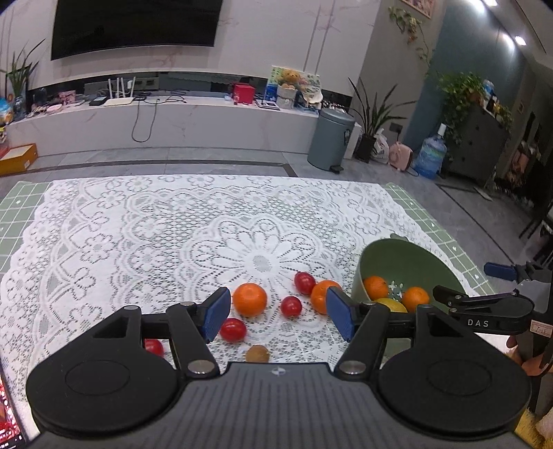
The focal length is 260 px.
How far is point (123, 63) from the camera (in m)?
1.278
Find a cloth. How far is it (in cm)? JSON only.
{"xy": [155, 241], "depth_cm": 38.8}
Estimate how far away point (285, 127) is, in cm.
173.4
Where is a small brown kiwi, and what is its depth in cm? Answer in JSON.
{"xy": [257, 353], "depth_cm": 26.5}
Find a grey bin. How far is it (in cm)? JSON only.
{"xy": [330, 137], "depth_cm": 163.7}
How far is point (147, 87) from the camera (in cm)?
145.3
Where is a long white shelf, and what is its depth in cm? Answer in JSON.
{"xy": [173, 121], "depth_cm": 147.4}
